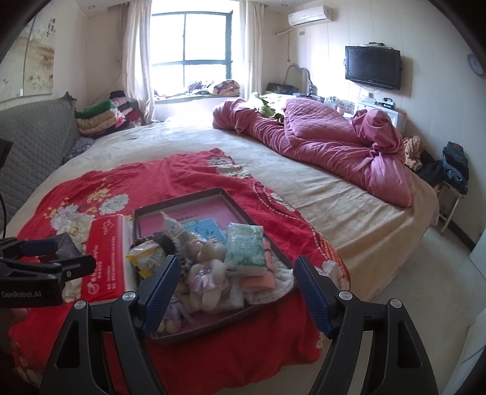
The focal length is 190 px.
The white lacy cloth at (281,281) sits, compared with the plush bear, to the right in the photo.
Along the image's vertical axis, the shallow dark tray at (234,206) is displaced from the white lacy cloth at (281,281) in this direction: up.
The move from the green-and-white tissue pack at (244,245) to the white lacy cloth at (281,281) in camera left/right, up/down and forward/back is 1.9 inches right, 2.0 inches down and 0.0 inches back.
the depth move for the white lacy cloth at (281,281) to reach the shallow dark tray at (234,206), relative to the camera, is farther
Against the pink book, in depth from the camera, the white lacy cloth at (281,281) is closer.
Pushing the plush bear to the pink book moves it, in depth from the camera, farther
